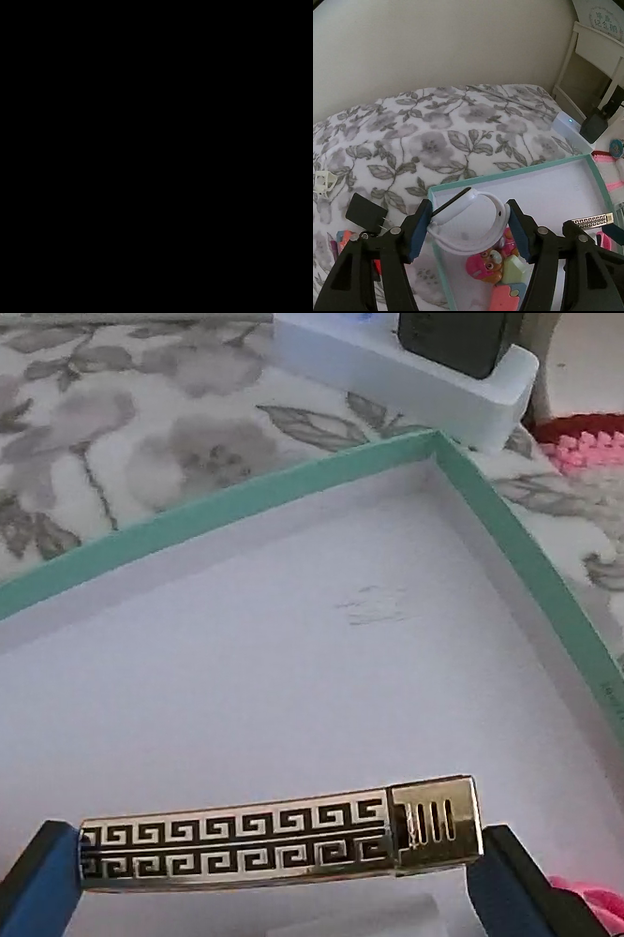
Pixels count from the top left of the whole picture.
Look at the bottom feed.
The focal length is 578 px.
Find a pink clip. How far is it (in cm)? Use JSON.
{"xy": [622, 915], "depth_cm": 12.4}
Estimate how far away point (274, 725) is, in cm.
17.1
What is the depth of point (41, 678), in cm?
18.3
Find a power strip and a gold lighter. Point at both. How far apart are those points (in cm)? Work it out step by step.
Power strip: at (401, 372), depth: about 20.8 cm
Gold lighter: at (277, 834), depth: about 10.1 cm
Difference in the image plane: about 15.9 cm
Depth difference = 20.8 - 10.1 = 10.7 cm
Straight-line distance = sqrt(difference in the image plane^2 + depth difference^2) = sqrt(15.9^2 + 10.7^2) = 19.2 cm
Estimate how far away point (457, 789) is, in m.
0.095
